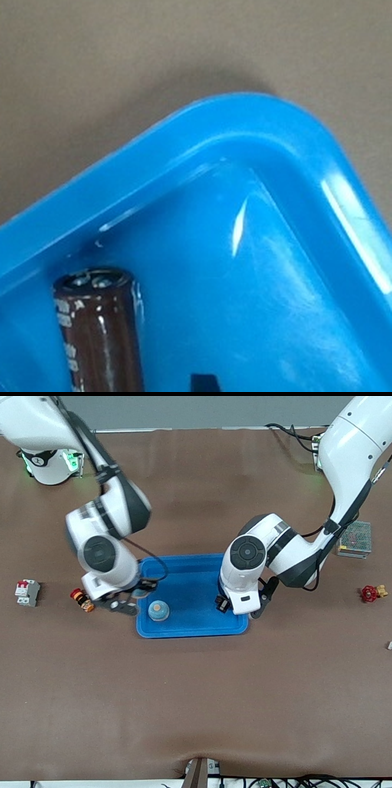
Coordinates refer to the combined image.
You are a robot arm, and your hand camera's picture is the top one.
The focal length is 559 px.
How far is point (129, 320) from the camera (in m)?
0.19
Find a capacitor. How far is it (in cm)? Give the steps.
Pixel: (103, 358)
Opposite edges: (69, 367), (139, 355)
Size in pixels = √((139 − 69)² + (367 − 355)²) = 71 px
True size ≈ 2.4 cm
Distance = focal length × true size ÷ size in pixels = 559 × 2.4 ÷ 71 = 18.9 cm
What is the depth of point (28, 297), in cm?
21.7
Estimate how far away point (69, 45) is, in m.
0.20
